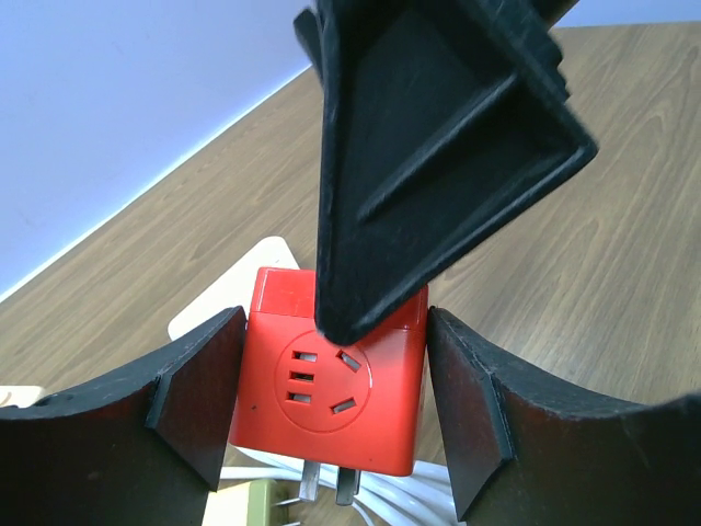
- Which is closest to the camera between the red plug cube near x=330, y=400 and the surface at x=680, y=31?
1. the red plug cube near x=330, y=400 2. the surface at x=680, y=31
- 1. the red plug cube near x=330, y=400
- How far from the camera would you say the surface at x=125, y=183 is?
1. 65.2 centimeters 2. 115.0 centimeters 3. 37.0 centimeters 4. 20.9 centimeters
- 1. 65.2 centimeters
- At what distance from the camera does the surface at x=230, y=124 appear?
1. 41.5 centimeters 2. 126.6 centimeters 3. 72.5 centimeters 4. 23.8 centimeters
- 3. 72.5 centimeters
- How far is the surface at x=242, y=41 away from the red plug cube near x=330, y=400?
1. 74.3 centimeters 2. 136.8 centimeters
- 1. 74.3 centimeters
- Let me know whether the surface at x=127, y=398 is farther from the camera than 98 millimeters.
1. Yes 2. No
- 2. No
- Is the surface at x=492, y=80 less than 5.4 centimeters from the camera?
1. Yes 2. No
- 2. No
